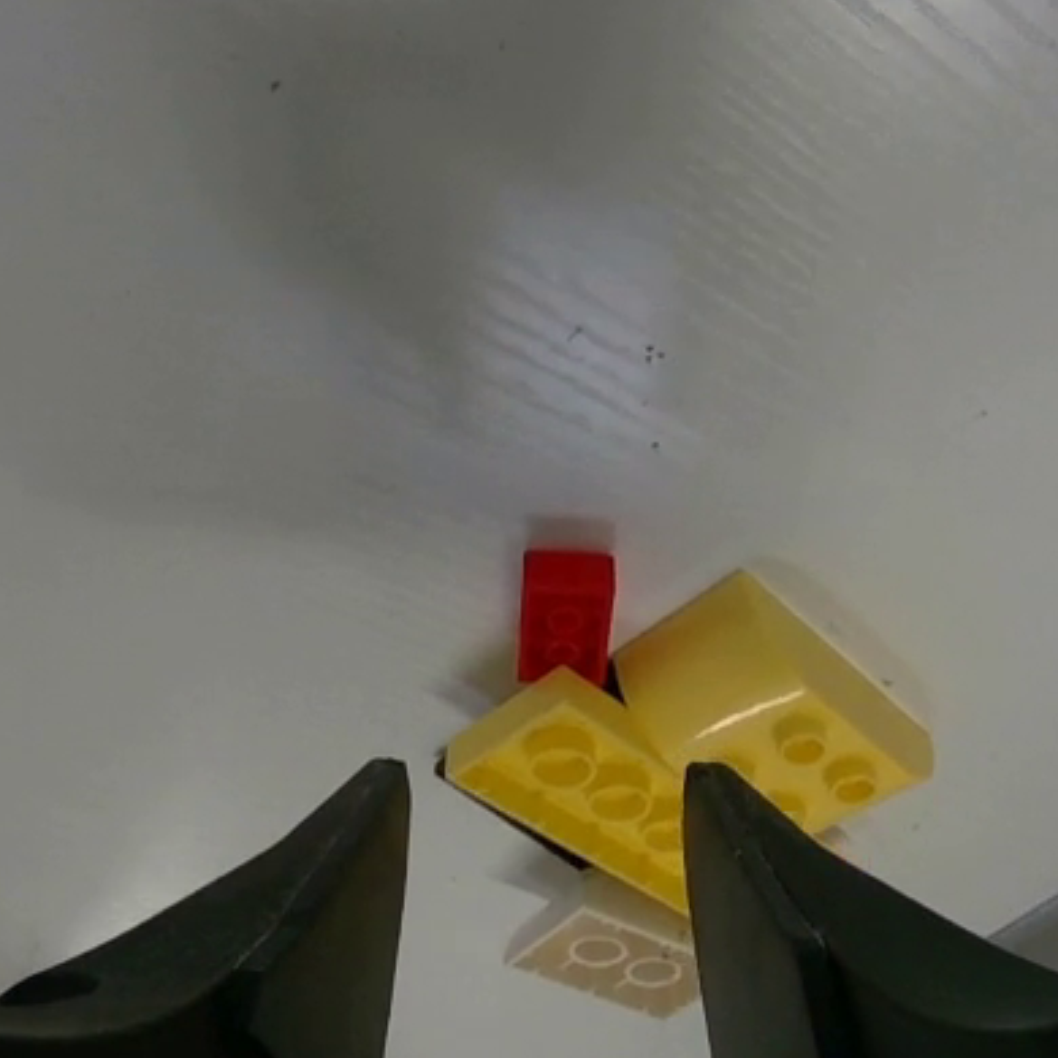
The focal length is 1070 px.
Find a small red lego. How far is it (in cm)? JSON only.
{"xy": [571, 587], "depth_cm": 18.2}
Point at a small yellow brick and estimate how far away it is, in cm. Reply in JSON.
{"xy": [557, 758], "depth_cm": 19.9}
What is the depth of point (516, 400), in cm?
16.7
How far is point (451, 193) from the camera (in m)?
0.144
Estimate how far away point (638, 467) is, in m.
0.175
